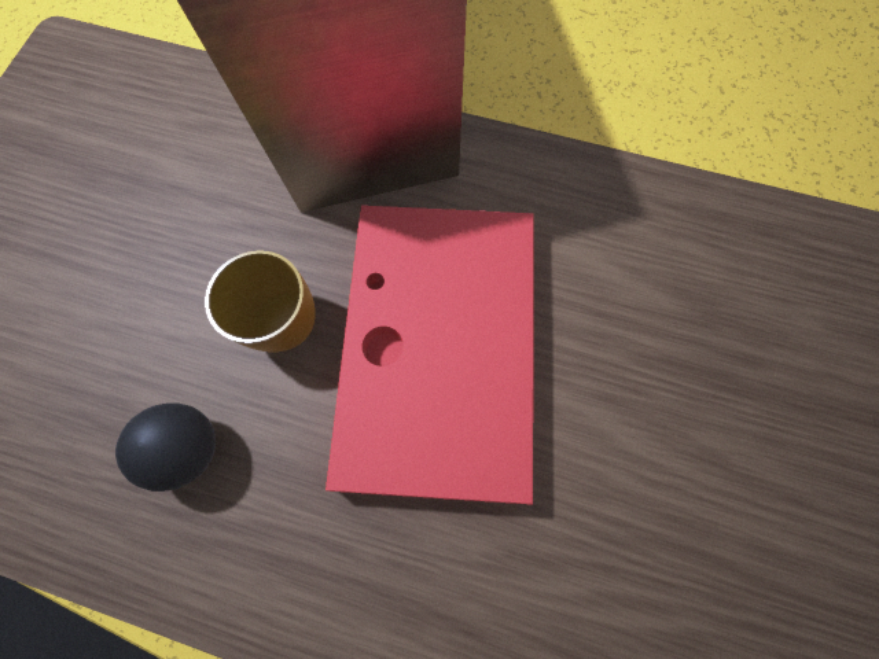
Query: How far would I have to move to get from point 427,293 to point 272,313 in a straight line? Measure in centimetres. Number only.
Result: 9.3
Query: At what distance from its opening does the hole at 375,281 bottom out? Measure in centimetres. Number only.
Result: 1.4
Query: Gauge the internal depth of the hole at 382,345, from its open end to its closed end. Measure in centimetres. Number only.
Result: 1.4
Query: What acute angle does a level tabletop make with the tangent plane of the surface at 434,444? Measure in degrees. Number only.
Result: 0
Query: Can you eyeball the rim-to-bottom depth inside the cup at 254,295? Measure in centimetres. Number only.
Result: 4.2
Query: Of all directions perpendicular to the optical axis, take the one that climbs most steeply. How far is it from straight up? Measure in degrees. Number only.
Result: 74
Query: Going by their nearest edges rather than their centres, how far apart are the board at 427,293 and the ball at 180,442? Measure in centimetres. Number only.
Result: 6.0
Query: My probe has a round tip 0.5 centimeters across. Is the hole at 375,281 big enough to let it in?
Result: yes
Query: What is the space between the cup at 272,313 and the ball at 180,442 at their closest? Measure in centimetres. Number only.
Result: 3.9
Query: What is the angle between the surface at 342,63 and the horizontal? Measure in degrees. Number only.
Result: 90
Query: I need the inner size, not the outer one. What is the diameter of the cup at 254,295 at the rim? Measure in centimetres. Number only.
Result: 4.5
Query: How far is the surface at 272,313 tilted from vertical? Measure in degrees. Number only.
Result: 90
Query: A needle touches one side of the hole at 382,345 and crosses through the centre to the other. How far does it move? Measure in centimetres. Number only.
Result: 2.2
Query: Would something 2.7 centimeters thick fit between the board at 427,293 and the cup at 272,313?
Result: no
